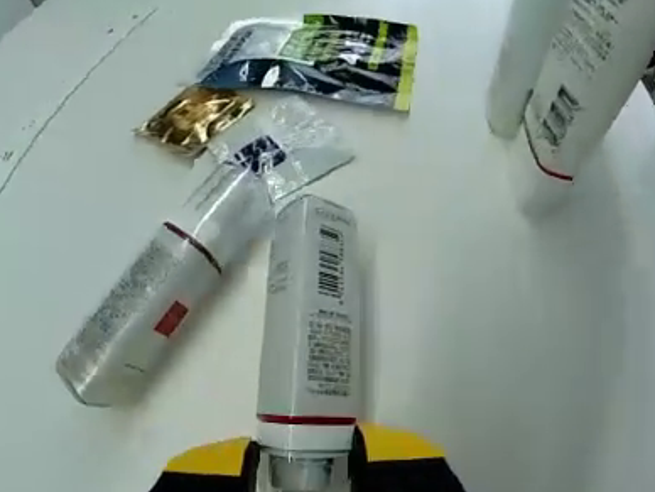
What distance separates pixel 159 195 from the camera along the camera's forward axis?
0.602 ft

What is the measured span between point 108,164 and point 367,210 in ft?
0.549

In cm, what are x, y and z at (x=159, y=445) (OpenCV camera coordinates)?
(-7.0, 8.5, 12.3)

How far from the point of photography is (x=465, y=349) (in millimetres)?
141

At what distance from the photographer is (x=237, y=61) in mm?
233

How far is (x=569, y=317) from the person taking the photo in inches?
5.71

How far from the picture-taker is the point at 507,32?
15.1 centimetres

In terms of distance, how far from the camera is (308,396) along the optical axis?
0.322ft

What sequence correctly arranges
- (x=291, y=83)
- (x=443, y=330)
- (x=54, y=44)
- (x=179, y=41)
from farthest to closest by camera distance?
(x=54, y=44) > (x=179, y=41) > (x=291, y=83) > (x=443, y=330)

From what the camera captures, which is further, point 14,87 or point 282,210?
point 14,87

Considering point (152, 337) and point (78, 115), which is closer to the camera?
point (152, 337)

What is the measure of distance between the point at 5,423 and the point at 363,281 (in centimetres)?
21.4

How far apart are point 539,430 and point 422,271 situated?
0.093 m

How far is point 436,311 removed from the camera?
0.490 feet

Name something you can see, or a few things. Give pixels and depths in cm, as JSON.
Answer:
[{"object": "silvery bottle", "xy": [149, 298], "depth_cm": 12.4}, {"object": "round white table", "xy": [546, 354], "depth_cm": 13.8}, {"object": "green-black packet", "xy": [318, 56], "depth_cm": 23.2}, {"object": "red-collared bottle", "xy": [527, 14], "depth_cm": 12.8}, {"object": "white tube", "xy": [311, 310], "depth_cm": 11.1}]

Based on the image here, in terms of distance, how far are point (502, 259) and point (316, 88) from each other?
0.491 feet

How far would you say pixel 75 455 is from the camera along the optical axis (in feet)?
0.381

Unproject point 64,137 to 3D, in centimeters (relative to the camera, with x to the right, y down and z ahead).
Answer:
(-20.5, -9.1, 21.9)
